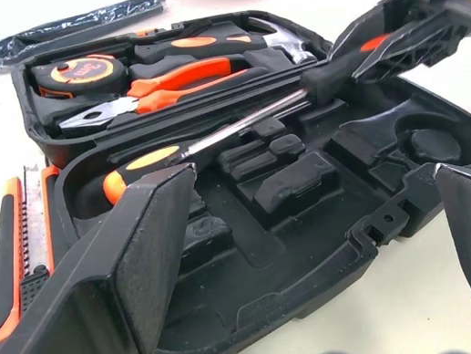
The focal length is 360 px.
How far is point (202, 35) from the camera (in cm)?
34.0
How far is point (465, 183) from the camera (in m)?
0.089
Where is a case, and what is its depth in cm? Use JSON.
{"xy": [299, 202], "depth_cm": 19.7}
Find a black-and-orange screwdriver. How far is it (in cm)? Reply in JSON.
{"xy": [325, 81], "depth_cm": 23.0}
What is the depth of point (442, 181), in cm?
10.3
